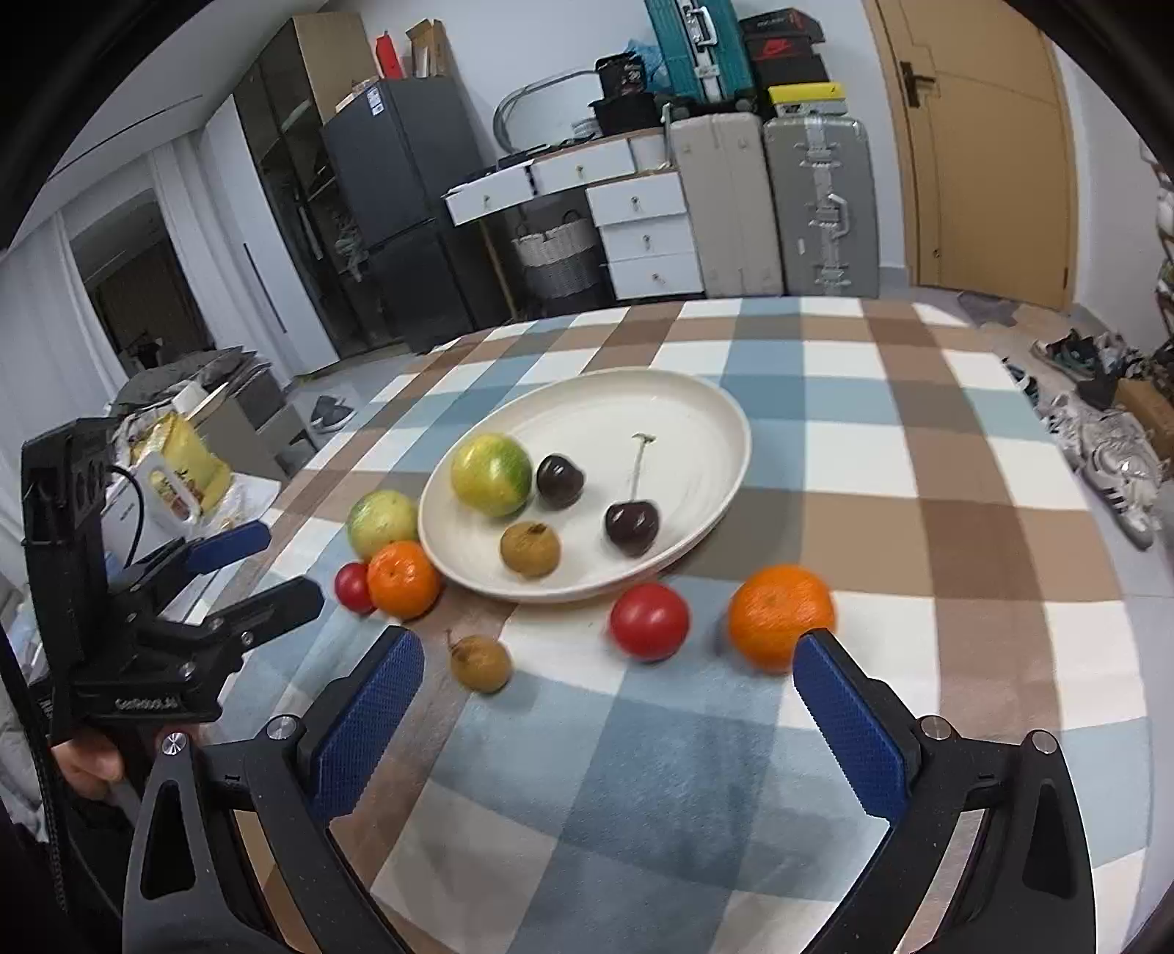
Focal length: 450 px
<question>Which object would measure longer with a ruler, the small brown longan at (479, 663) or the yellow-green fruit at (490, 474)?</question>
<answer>yellow-green fruit</answer>
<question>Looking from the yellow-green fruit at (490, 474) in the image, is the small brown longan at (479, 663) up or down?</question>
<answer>down</answer>
